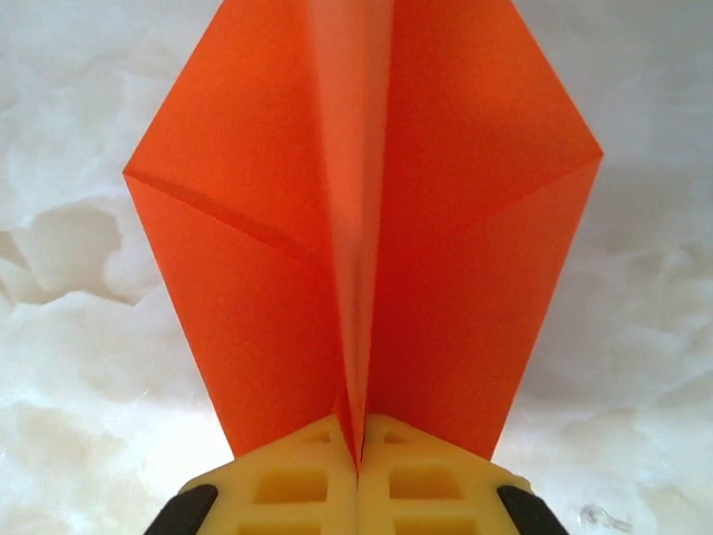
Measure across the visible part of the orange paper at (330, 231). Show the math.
Actual span: about 8.6 cm
Opposite edges: (147, 231), (573, 231)
Apparent span = 573 - 147 = 426 px
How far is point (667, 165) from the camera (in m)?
0.106
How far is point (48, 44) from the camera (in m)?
0.112
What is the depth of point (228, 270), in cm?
8.3
